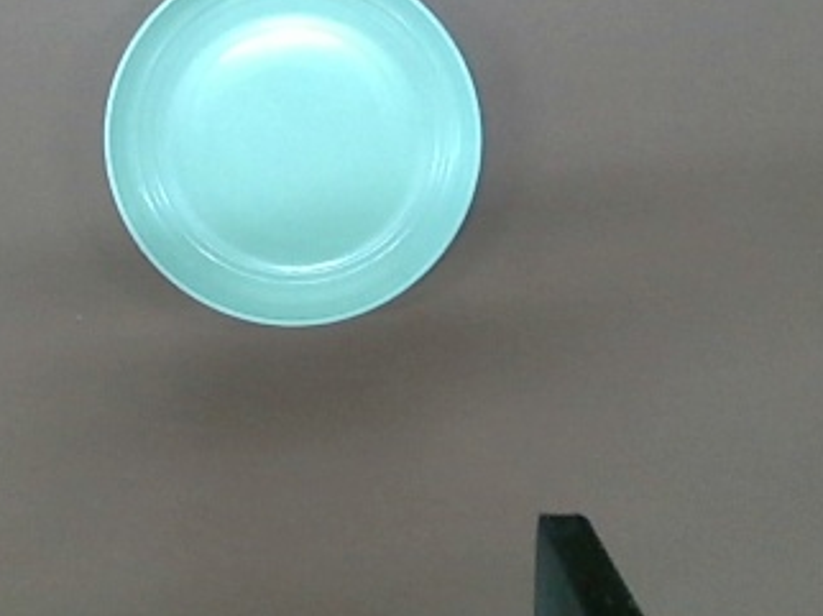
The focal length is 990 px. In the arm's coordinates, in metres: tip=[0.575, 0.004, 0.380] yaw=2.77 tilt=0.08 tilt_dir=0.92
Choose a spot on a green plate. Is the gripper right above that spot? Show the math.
Green plate: pixel (292, 136)
Going straight down, the gripper lands at: (305, 163)
Gap right in the image: about -0.007 m
Gap up in the image: about 0.015 m
Image right, in the arm's axes = (cos(yaw), sin(yaw)) = (cos(2.77), sin(2.77)) = (-0.932, 0.363)
Image up, in the arm's axes = (-sin(yaw), cos(yaw)) = (-0.363, -0.932)
Move = gap right * image right + gap up * image up = -0.007 * (-0.932, 0.363) + 0.015 * (-0.363, -0.932) = (0.001, -0.017) m
New position = tip + move = (0.575, 0.004) + (0.001, -0.017) = (0.576, -0.013) m
Distance to move = sqrt(0.001^2 + (-0.017)^2) = 0.017 m
Lined up (within 0.02 m)? 0.017 < 0.02, so yes
